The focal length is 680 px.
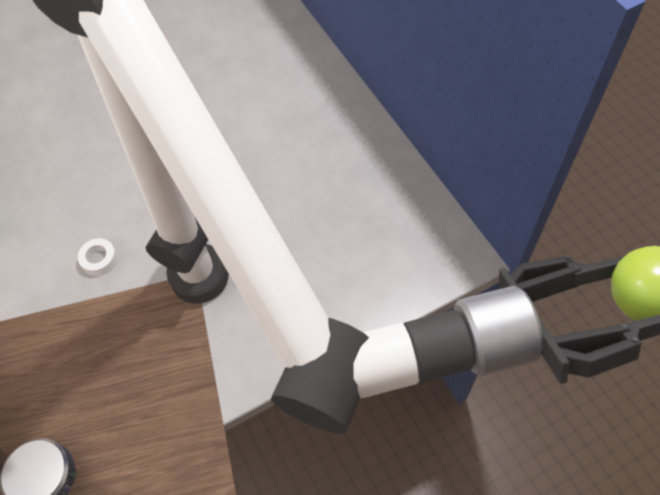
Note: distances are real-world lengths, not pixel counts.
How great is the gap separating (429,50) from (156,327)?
540 mm

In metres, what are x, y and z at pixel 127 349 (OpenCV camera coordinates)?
(-0.285, 0.143, 0.953)

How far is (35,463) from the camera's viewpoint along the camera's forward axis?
846 mm

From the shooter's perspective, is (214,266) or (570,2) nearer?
(570,2)

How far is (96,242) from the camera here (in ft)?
3.342

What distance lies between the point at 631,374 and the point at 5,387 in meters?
1.321

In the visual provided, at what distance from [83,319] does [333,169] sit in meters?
0.443

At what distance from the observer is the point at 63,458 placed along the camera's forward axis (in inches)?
33.41

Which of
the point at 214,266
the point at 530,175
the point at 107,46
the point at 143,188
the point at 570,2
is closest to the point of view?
the point at 107,46

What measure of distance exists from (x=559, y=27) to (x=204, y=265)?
543 millimetres

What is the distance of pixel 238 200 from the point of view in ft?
1.674

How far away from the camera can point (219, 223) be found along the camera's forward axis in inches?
20.05

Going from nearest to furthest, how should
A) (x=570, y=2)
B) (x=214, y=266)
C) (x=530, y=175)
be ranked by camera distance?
(x=570, y=2)
(x=530, y=175)
(x=214, y=266)

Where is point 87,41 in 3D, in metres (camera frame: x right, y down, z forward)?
(-0.196, -0.167, 0.548)

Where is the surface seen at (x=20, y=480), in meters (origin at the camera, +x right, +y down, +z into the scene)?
(-0.383, 0.288, 0.837)

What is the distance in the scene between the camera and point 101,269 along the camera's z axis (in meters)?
0.999

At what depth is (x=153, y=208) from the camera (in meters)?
0.784

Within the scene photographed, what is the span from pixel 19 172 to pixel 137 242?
0.839ft

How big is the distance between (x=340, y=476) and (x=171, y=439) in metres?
0.697

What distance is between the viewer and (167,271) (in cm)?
97.4

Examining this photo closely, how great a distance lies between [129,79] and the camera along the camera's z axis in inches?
19.69

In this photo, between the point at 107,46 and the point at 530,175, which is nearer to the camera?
the point at 107,46

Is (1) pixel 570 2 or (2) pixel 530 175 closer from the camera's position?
(1) pixel 570 2
